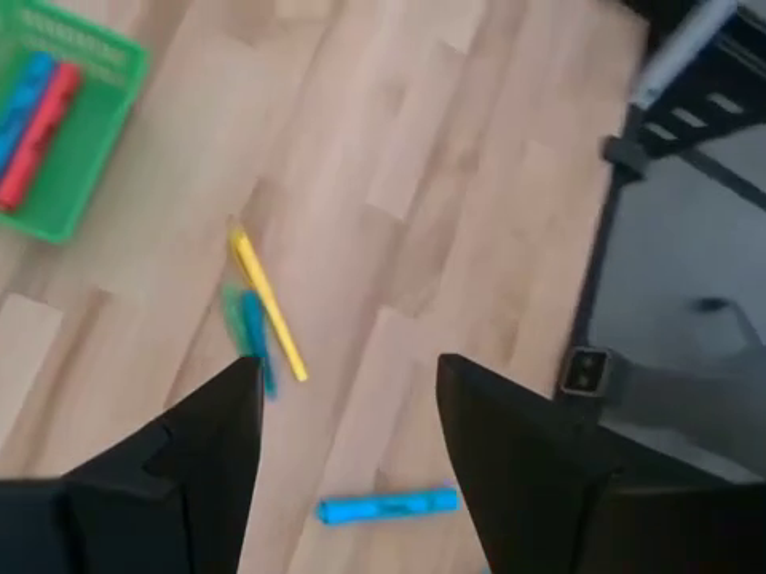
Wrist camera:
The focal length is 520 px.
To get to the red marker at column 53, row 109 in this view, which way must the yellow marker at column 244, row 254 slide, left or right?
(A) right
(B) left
B
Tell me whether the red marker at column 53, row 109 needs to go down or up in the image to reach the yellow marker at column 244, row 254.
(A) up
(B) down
B
